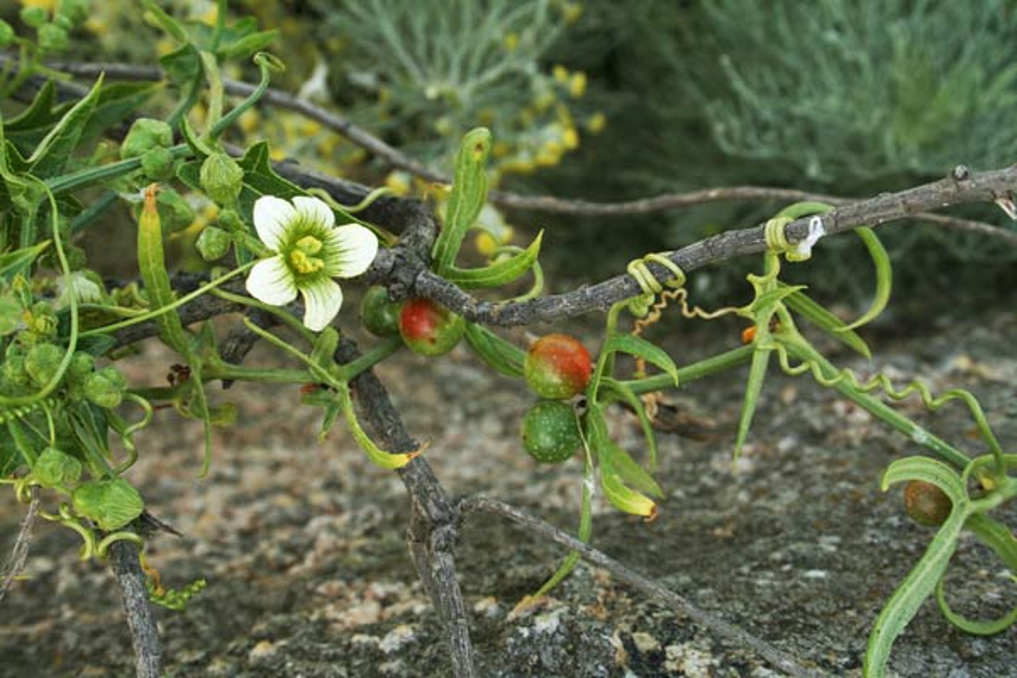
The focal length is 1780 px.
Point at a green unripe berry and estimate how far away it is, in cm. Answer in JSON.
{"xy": [107, 502], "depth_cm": 22.1}
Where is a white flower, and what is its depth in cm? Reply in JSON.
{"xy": [307, 256], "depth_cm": 22.3}
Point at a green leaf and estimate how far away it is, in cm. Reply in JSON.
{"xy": [158, 273], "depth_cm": 22.3}
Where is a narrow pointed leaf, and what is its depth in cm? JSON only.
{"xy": [826, 321], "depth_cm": 24.1}
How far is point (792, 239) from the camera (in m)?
0.21
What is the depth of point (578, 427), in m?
0.24
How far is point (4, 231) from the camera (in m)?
0.23
